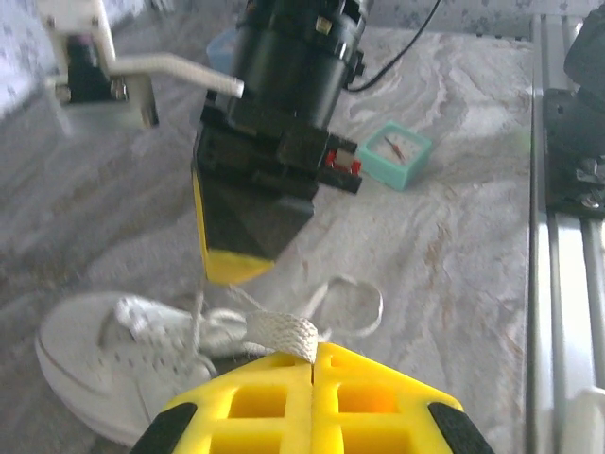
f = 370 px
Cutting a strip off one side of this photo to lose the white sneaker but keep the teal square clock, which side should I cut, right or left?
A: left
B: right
A
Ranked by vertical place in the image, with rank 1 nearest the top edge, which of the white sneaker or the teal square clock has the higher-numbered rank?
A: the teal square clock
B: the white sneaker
B
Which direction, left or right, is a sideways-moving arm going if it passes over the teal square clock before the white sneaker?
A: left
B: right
A
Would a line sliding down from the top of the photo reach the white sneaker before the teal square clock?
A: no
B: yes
A
